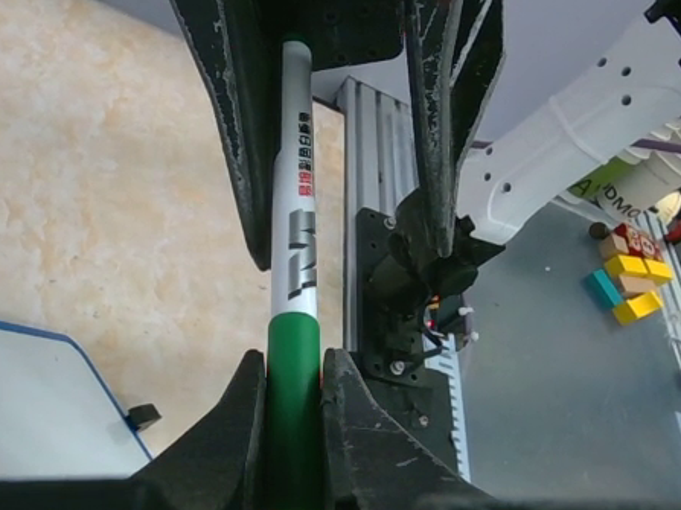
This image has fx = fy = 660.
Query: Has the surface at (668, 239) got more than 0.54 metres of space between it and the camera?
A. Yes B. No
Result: A. Yes
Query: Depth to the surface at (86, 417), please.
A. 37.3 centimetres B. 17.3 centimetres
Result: A. 37.3 centimetres
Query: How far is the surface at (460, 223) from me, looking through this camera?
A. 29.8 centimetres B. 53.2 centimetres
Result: B. 53.2 centimetres
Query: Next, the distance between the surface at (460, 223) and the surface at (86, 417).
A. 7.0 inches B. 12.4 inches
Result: B. 12.4 inches
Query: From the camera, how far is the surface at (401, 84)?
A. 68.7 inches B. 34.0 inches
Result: B. 34.0 inches
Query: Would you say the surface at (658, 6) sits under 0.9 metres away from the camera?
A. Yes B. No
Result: A. Yes
